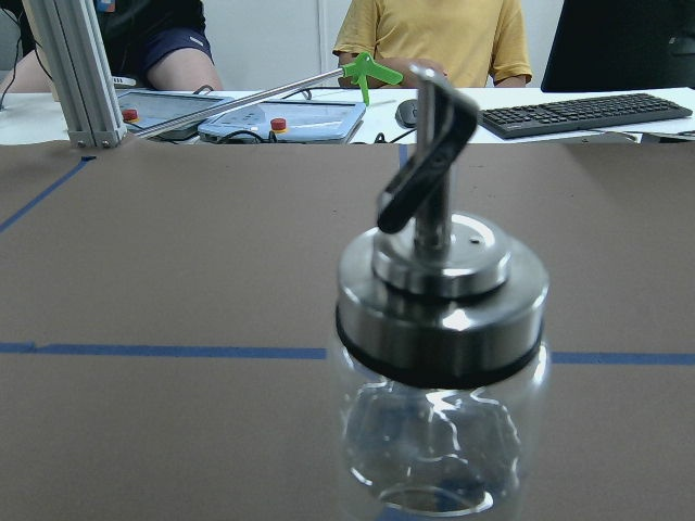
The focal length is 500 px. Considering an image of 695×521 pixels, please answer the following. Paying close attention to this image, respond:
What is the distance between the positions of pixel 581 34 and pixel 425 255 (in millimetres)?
714

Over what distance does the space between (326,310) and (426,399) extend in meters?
0.259

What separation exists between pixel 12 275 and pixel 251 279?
203 mm

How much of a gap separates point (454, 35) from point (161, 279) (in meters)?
1.304

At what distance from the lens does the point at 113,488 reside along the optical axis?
0.254m

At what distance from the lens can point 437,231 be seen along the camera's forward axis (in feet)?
0.377

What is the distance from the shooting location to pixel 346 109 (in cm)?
106.2

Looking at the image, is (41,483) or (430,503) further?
(41,483)

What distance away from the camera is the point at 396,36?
1.474m

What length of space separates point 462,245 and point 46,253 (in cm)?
44.7

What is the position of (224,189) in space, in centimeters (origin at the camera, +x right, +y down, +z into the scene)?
(-13.8, -7.7, 55.8)

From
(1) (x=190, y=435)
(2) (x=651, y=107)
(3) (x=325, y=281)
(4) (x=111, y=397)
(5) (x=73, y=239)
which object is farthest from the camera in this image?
(2) (x=651, y=107)

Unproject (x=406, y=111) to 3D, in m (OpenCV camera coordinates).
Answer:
(0.122, -0.312, 1.062)

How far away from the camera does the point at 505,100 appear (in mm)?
1183

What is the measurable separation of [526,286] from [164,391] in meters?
0.259

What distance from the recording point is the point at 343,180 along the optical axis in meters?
0.573

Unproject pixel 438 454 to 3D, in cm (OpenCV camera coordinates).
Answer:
(2.3, 5.0, 12.7)

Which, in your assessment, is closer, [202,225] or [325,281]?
[325,281]

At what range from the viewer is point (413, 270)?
11.0 cm

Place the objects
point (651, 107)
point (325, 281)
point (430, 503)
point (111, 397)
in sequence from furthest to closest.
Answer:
point (651, 107) → point (325, 281) → point (111, 397) → point (430, 503)

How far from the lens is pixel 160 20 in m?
1.538

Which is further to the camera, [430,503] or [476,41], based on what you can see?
[476,41]

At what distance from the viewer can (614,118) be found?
39.65 inches
